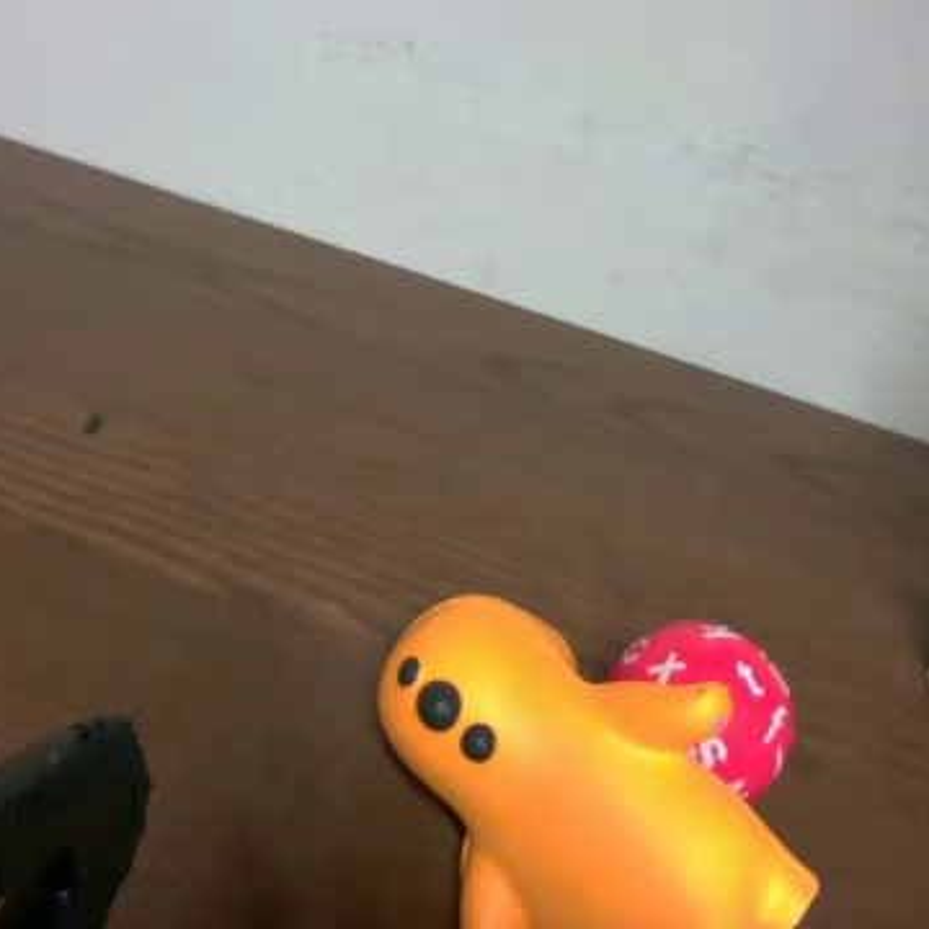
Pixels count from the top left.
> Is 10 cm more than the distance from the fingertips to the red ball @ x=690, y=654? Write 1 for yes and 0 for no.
0
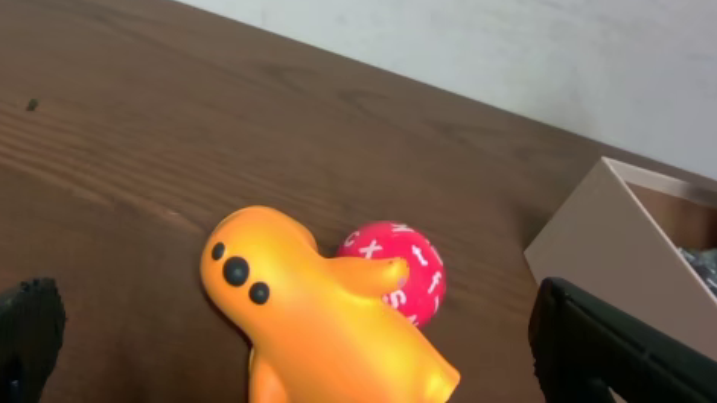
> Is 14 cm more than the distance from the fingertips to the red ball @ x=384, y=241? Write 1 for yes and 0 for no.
0
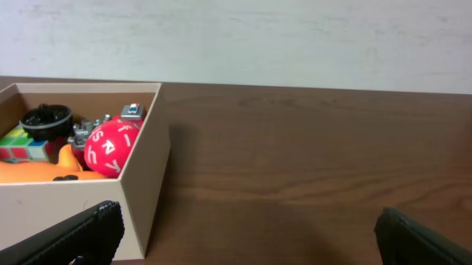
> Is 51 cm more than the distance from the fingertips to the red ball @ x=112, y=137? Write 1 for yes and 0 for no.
1
